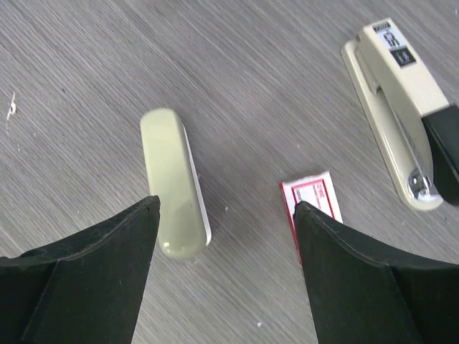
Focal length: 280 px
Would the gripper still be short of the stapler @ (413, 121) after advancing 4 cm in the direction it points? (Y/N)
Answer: Y
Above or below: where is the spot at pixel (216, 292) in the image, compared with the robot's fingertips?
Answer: The spot at pixel (216, 292) appears below the robot's fingertips in the image.
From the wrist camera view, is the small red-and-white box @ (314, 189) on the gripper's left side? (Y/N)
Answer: N
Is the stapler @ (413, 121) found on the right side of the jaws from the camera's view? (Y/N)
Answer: Y
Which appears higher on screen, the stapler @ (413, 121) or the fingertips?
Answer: The stapler @ (413, 121) is higher in the photo.
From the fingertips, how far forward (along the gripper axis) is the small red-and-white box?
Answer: About 4.7 cm along the axis.
